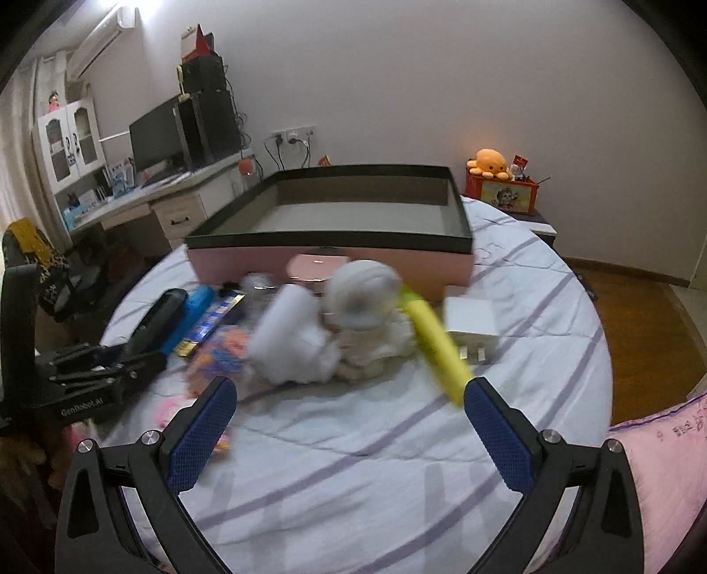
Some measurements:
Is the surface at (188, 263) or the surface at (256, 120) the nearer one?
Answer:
the surface at (188, 263)
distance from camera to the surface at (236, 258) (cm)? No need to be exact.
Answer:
about 24 cm
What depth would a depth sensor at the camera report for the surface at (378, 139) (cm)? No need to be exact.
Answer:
about 114 cm
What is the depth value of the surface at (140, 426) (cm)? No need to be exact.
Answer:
about 14 cm
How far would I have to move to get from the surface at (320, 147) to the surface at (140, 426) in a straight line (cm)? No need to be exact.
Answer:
about 138 cm
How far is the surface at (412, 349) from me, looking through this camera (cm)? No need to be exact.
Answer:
about 18 cm
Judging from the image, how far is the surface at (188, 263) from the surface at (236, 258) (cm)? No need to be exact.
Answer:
about 13 cm
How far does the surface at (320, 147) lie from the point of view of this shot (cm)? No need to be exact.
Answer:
about 121 cm
